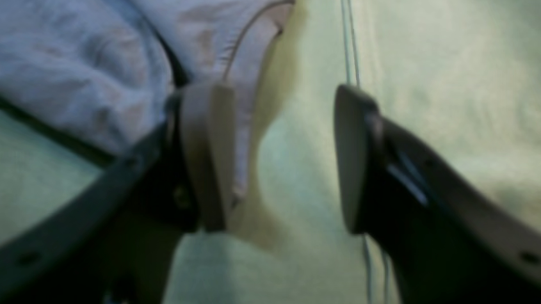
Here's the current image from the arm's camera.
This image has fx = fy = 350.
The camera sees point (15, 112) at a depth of 0.244 m.
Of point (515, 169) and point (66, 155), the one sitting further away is point (66, 155).
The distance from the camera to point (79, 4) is 0.250 m.
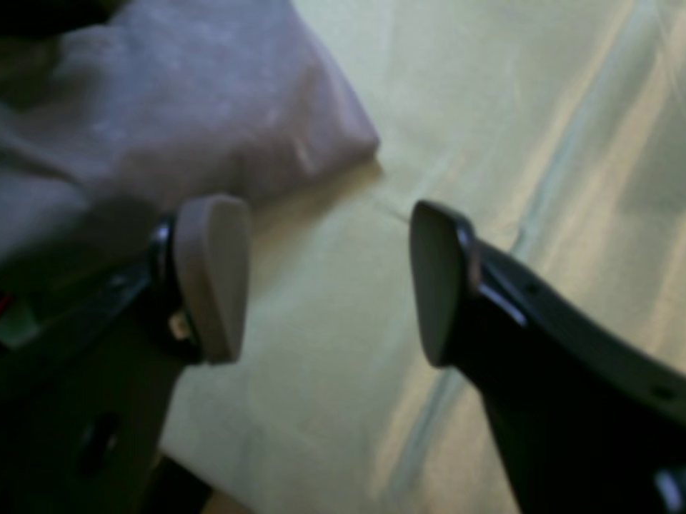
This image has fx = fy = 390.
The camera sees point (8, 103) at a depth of 0.218 m.
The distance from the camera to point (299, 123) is 0.233 m.
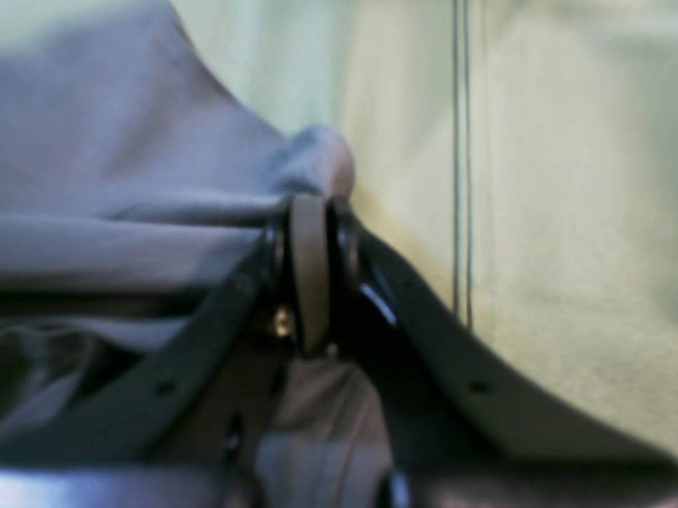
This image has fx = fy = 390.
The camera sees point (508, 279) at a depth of 0.172 m.
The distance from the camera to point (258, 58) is 0.224 m.
